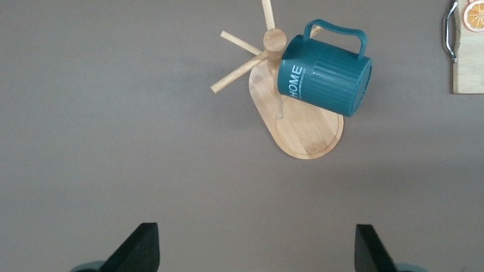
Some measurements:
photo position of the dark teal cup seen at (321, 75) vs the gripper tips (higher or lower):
higher
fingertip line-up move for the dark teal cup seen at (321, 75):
right 0.061 m, up 0.092 m
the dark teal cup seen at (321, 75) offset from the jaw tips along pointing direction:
0.231 m
